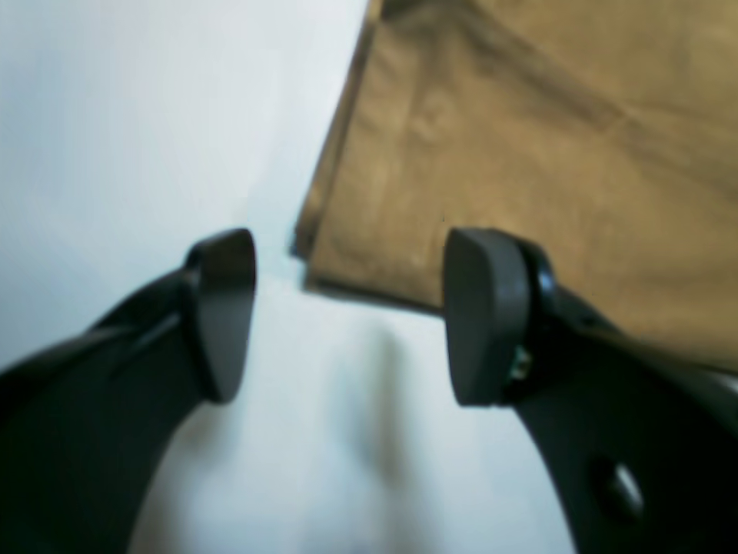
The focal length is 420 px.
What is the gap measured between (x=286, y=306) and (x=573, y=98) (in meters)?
0.150

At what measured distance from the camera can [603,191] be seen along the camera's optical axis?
0.179 metres

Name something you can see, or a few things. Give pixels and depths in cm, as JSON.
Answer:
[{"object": "shirt", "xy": [583, 153], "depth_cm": 18.0}]

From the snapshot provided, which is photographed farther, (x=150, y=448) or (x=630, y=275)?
(x=630, y=275)

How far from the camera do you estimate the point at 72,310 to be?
0.547ft

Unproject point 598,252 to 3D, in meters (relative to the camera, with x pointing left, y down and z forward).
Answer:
(-0.095, -0.010, 0.177)

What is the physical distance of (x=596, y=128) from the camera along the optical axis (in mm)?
180

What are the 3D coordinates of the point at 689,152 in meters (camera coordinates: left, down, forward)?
(-0.135, -0.053, 0.181)

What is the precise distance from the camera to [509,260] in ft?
0.278

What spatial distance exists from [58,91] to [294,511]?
0.202 meters

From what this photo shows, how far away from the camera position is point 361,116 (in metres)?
0.177

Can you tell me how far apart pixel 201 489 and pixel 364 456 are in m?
0.067

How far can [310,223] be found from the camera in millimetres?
173

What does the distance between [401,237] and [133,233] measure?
112 millimetres

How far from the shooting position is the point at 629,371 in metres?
0.064

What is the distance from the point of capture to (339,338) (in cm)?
17.0

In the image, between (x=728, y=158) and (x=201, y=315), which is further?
(x=728, y=158)

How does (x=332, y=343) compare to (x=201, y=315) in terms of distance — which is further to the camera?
(x=332, y=343)
